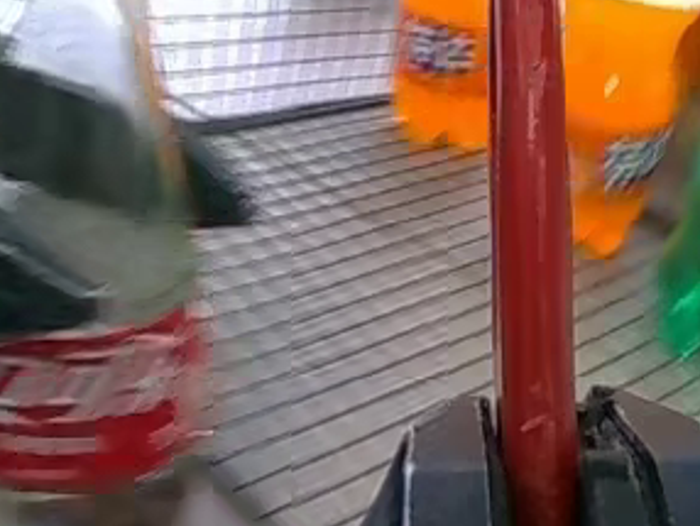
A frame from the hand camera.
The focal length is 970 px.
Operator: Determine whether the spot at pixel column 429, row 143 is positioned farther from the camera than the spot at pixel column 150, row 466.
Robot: yes
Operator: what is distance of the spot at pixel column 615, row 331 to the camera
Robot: Looks like 36.7 cm.
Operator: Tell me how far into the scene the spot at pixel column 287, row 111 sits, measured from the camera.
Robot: 48.6 cm from the camera.
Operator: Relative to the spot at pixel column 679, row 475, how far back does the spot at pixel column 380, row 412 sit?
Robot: Looks like 24.2 cm.
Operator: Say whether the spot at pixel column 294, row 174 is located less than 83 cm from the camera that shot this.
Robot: yes
